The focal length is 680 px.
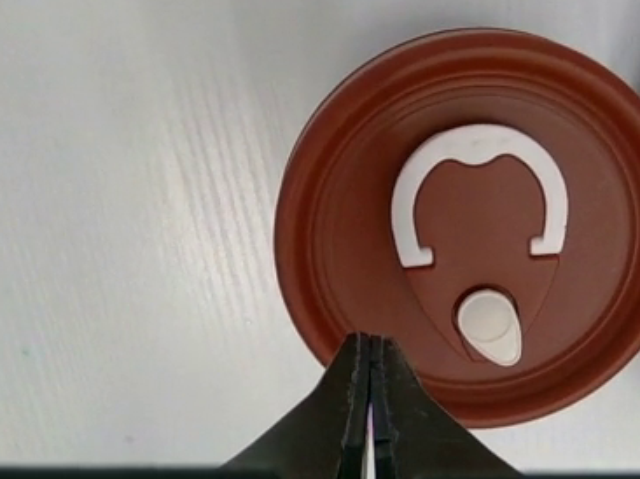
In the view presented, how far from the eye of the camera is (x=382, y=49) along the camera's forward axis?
0.766ft

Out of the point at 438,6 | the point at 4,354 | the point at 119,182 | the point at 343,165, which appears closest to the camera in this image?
the point at 343,165

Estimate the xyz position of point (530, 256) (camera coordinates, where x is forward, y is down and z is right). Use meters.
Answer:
(0.182, 0.005, 0.058)

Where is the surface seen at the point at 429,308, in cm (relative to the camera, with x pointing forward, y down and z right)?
(18.9, 1.9, 3.1)

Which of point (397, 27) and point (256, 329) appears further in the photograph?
point (256, 329)

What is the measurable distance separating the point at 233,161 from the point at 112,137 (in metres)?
0.04

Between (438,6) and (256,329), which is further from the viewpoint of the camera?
(256,329)

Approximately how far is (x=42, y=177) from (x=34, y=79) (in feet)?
0.11

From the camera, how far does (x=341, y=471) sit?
7.8 centimetres

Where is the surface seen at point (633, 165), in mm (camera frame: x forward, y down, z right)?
(176, -20, 84)

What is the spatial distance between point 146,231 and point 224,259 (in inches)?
1.20

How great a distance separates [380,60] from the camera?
0.17 meters

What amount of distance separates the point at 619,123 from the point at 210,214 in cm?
14.6

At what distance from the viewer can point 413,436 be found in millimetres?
89

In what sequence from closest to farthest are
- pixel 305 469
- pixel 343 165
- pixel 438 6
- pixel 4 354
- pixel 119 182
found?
1. pixel 305 469
2. pixel 343 165
3. pixel 438 6
4. pixel 119 182
5. pixel 4 354

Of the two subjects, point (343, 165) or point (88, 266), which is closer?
point (343, 165)

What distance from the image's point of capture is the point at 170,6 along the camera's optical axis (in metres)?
0.24

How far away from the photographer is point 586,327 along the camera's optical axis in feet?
0.62

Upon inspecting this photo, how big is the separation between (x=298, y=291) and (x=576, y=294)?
7.8 cm

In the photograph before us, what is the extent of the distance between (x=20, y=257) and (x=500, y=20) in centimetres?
19.5

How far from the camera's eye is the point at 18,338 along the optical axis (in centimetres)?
27.7

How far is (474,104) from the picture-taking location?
0.17 m

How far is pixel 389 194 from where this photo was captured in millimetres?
184
